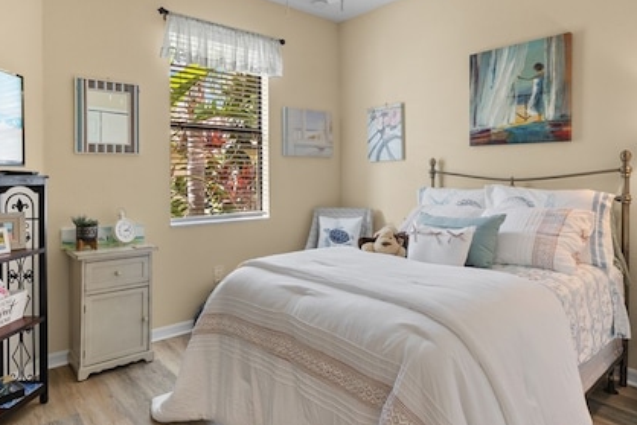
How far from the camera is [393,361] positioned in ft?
4.78

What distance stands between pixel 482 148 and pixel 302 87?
1.84m

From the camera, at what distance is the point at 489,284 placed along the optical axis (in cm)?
180

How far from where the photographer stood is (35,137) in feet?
9.26

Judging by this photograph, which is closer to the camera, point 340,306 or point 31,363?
point 340,306

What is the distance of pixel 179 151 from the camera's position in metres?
3.59

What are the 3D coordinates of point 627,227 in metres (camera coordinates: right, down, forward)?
(1.86, 0.09, 2.57)

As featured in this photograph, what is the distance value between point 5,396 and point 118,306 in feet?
2.40

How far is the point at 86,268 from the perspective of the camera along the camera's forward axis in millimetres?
2784

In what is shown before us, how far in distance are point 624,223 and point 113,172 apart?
11.1ft

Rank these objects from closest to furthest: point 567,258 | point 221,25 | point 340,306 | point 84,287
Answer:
point 340,306 < point 567,258 < point 84,287 < point 221,25

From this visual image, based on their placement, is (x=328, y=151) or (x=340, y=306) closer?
(x=340, y=306)

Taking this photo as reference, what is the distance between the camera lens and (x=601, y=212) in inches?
98.0

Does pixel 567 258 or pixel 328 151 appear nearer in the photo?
pixel 567 258

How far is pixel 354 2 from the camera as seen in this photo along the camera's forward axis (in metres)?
3.94

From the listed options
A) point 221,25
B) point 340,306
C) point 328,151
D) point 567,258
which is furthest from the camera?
point 328,151

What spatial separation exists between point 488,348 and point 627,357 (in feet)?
5.71

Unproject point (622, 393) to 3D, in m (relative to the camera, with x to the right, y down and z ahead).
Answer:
(1.76, 1.04, 2.54)

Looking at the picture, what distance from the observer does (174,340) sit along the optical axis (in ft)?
11.5

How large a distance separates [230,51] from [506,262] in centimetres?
272

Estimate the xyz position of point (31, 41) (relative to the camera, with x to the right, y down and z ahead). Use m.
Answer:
(-1.81, -1.08, 2.77)

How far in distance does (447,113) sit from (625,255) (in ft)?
5.41

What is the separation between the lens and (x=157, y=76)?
132 inches
